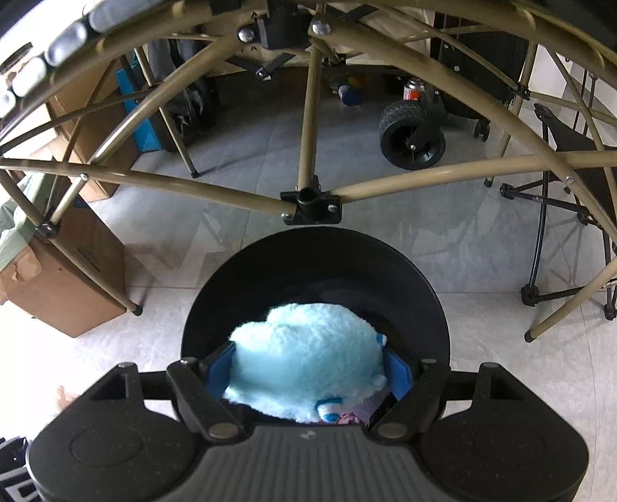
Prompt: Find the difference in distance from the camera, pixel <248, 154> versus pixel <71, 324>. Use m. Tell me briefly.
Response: The gap is 0.278 meters.

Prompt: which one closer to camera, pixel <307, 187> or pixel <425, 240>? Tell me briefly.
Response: Pixel <307, 187> is closer.

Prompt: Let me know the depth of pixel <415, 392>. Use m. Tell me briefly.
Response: Its depth is about 0.073 meters.

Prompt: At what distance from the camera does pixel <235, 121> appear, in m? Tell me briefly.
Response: About 0.881 meters.

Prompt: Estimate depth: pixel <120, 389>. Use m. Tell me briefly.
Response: I'd say 0.073 meters.

